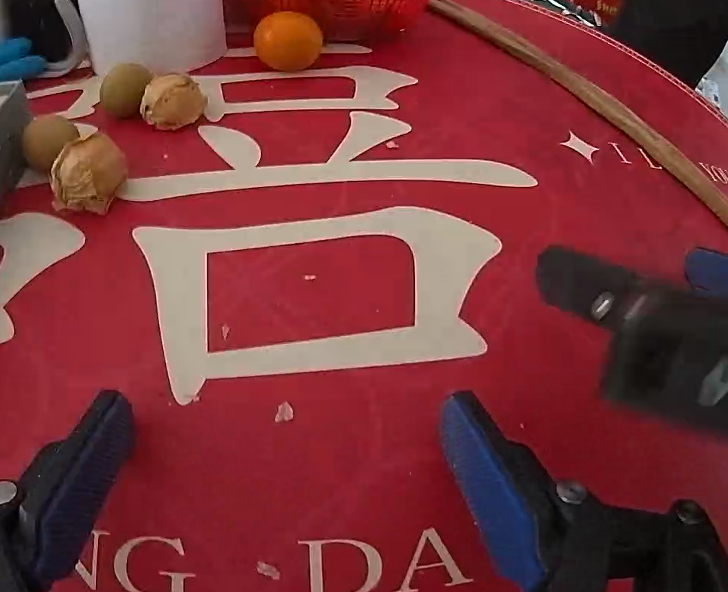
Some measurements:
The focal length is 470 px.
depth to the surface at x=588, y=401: 0.139 meters.
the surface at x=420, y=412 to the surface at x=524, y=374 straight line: 0.038 meters.
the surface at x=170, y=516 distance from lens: 0.100 meters.
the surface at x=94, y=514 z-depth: 0.077 meters.
